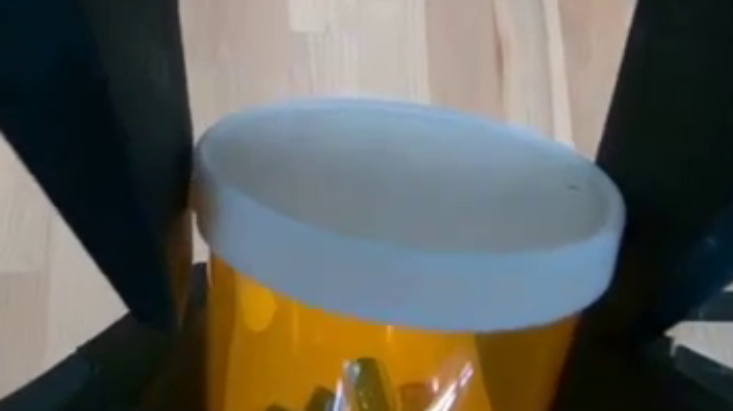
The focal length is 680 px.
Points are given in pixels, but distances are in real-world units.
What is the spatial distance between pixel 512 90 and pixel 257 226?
0.418 metres

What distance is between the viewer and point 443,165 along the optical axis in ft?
0.262

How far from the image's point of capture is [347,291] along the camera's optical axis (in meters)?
0.063

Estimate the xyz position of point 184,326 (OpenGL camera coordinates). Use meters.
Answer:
(-0.022, -0.014, -0.079)

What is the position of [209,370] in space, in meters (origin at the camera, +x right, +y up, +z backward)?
(-0.019, -0.020, -0.080)

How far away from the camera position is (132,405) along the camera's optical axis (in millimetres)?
61

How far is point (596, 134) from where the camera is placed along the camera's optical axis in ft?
1.524

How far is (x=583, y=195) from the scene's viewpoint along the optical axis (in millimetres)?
76

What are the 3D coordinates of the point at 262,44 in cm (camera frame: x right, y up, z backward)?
(-6.9, 10.6, -43.9)

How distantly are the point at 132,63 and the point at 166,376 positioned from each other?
0.033 meters

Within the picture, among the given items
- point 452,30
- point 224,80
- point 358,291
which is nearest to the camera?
point 358,291

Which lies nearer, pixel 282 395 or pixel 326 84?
pixel 282 395

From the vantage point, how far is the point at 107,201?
0.059 metres

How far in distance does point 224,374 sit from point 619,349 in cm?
4.4

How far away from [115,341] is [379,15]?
1.351ft

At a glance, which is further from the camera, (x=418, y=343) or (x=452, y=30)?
(x=452, y=30)

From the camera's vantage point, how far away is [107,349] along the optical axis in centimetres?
7.1

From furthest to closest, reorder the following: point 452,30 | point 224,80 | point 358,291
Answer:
point 452,30 → point 224,80 → point 358,291

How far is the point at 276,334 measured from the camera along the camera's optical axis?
6.9cm

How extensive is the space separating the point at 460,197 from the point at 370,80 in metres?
0.382

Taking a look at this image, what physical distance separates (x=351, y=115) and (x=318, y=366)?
0.036m

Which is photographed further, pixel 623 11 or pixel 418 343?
pixel 623 11

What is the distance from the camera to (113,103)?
0.170 ft
